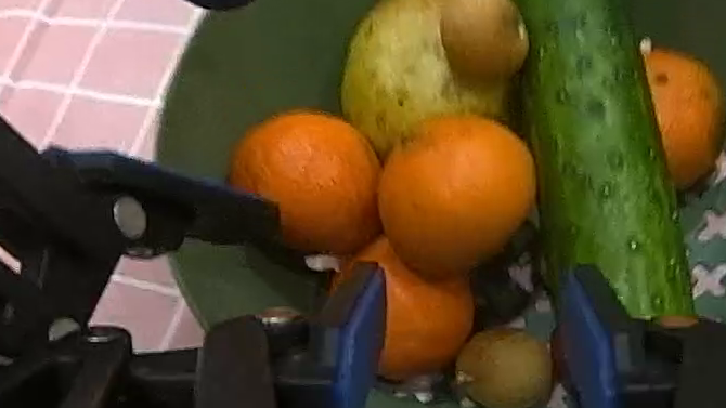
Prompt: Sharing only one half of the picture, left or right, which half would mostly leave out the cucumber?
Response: Left.

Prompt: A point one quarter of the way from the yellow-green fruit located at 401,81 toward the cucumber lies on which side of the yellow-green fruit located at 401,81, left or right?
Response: Right.

